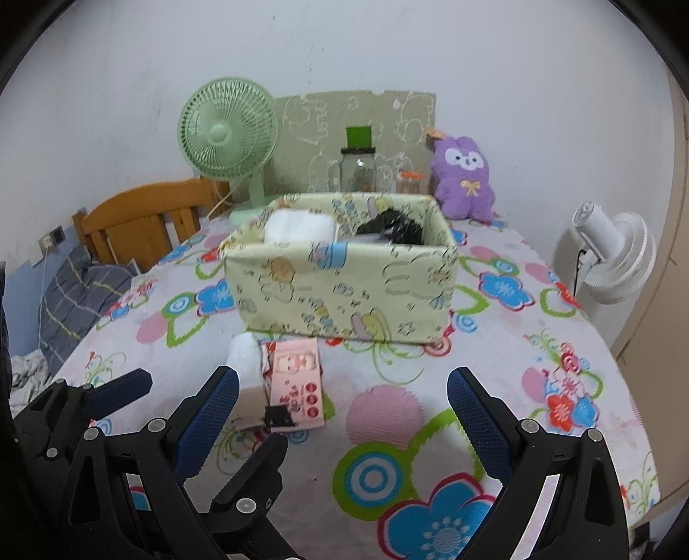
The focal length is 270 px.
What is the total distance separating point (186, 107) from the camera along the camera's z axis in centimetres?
34.9

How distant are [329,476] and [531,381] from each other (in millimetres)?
186

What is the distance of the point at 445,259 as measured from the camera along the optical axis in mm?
178

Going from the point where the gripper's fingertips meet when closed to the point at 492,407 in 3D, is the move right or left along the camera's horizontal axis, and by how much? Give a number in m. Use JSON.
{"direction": "right", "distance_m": 0.052}

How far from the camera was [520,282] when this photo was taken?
0.31 meters

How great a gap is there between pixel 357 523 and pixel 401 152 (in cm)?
68.1

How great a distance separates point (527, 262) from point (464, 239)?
0.390 ft

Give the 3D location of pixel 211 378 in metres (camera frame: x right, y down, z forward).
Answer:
(-0.054, 0.034, 0.097)

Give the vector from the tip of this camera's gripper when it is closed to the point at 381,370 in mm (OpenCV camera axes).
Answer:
(32, 27, 86)

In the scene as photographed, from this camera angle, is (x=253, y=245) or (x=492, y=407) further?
(x=253, y=245)

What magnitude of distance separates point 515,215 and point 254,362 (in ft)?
2.42

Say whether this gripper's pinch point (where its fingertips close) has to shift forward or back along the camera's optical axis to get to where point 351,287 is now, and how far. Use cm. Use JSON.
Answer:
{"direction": "forward", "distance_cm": 7.4}

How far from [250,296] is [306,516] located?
18.0 centimetres

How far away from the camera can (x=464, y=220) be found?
49.9 centimetres

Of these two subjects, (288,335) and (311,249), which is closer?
(311,249)

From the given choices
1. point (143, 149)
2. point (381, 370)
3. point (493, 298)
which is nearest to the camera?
point (381, 370)

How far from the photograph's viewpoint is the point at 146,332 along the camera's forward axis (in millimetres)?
266

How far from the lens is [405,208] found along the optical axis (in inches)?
11.88

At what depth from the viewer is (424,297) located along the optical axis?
19.7 cm

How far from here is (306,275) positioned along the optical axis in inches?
8.05

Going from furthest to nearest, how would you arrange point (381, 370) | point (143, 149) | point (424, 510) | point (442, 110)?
point (143, 149) → point (442, 110) → point (381, 370) → point (424, 510)

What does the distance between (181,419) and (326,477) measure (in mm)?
116

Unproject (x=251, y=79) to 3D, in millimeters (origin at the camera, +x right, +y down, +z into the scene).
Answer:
(-233, -555, 483)

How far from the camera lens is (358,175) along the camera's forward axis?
0.49 meters

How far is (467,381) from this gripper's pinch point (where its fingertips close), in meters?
0.06

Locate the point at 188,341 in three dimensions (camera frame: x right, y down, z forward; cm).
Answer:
(-16.9, 5.1, 25.3)

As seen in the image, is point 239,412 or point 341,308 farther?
point 341,308
